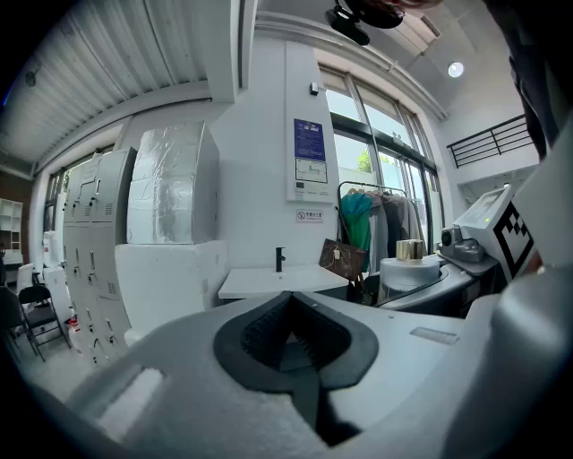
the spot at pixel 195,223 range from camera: 56.3 cm
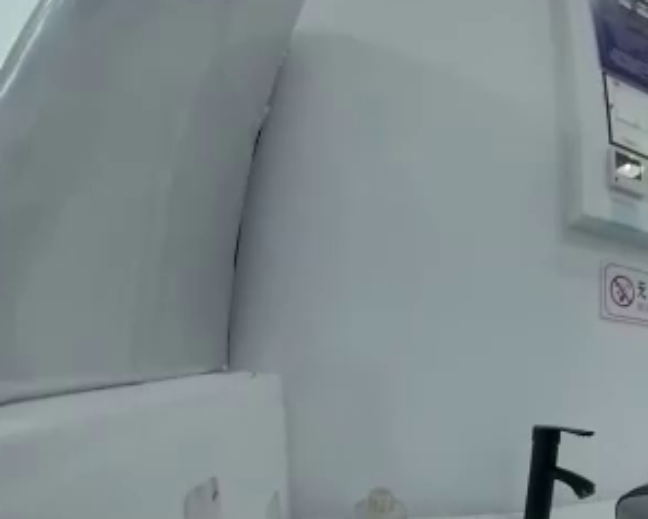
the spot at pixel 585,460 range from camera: 36.9 cm
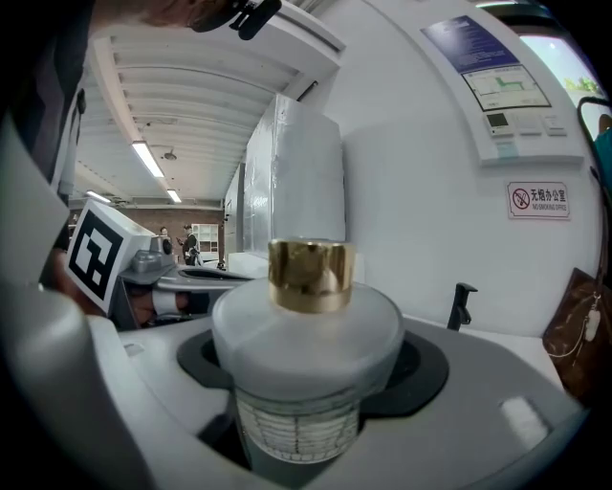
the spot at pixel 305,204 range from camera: 49.5 cm
